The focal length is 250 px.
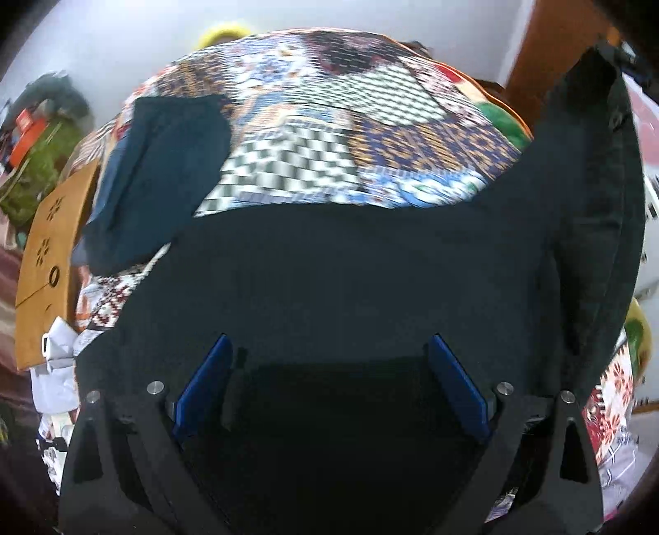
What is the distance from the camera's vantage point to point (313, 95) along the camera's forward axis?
1.068 feet

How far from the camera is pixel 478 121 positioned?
32.8cm

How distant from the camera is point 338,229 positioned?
17.8cm

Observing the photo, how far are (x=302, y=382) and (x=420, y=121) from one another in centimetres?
41.0

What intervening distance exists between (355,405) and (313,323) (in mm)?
53

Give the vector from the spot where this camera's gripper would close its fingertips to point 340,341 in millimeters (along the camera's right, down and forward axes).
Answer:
(5, 7, 6)

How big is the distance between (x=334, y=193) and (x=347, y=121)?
0.135m

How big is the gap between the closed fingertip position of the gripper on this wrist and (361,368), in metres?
0.027

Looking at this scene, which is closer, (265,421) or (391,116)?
(265,421)

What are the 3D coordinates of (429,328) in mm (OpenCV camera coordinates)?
(59, 37, 139)

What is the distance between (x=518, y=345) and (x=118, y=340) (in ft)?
1.041

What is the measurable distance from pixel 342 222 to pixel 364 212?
0.067ft

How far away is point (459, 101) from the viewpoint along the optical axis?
35.1 centimetres

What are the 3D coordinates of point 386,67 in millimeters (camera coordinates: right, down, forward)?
(117, -420, 407)

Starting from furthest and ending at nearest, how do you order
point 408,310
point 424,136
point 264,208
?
1. point 424,136
2. point 264,208
3. point 408,310

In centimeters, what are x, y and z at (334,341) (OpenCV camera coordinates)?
(0.2, 4.2, 13.7)

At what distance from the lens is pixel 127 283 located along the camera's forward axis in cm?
25.9

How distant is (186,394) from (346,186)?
22.2cm

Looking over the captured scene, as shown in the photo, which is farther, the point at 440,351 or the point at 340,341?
the point at 340,341

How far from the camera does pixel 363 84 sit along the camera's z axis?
41.3 centimetres

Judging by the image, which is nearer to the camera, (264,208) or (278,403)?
(278,403)

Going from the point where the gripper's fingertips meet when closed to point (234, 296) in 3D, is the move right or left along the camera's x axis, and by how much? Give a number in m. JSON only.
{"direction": "left", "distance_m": 0.062}

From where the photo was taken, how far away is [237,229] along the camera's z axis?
7.07 inches

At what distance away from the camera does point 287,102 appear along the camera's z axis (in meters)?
0.291

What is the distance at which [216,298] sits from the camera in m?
0.157

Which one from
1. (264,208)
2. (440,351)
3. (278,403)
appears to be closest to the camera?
(440,351)

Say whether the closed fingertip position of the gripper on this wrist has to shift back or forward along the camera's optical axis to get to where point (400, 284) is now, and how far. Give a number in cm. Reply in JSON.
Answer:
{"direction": "forward", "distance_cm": 2.3}
